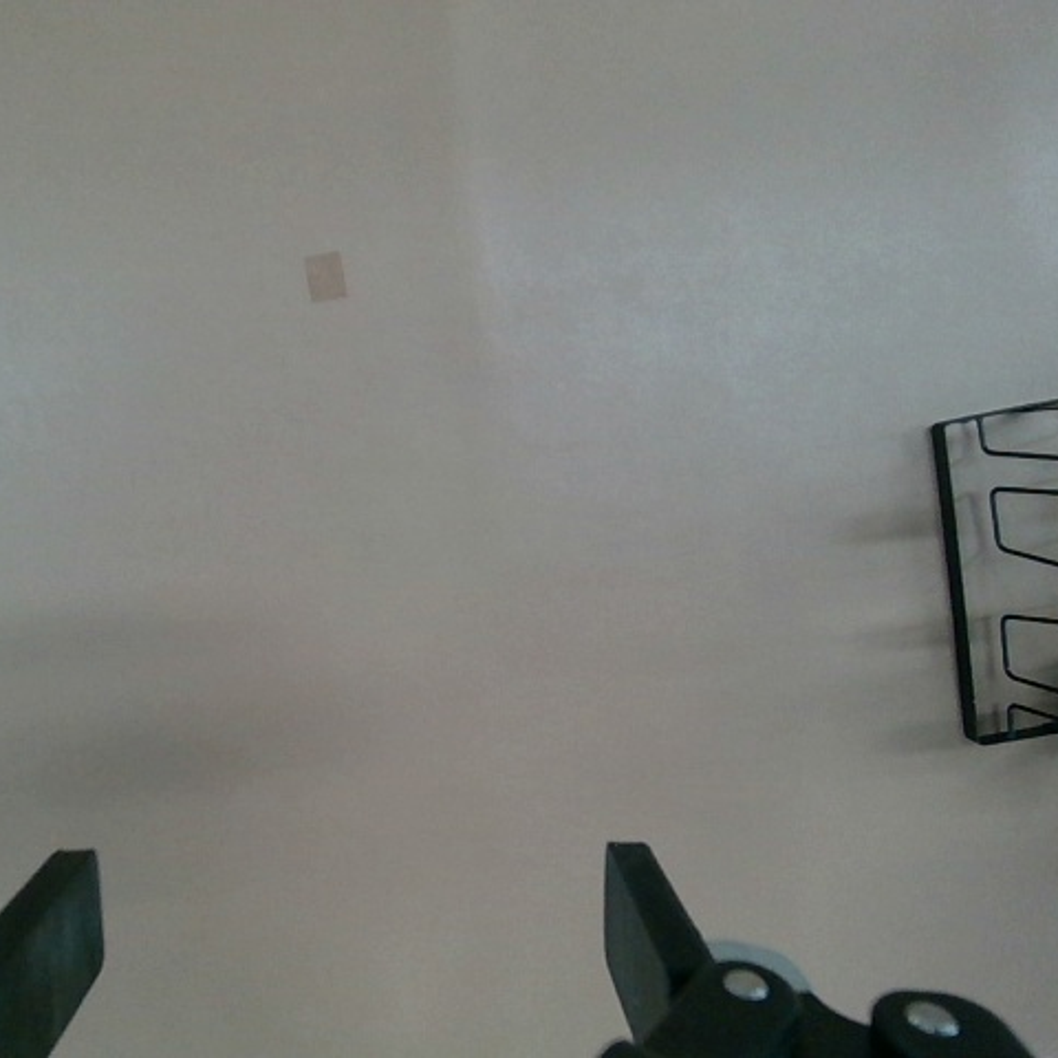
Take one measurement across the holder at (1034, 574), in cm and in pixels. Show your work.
Real span ~ 23.0 cm
Edge pixels: (1019, 406), (1019, 739)
Span in pixels = 739 - 406 = 333 px
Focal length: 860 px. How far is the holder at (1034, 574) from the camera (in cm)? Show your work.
Depth = focal length * real span / span in pixels = 860 * 23.0 / 333 = 59.4 cm
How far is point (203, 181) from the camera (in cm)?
54.9
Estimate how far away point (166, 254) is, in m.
0.553
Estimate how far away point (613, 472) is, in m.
0.571
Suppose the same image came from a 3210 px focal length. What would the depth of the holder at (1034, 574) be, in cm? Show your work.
Depth = focal length * real span / span in pixels = 3210 * 23.0 / 333 = 221.7 cm
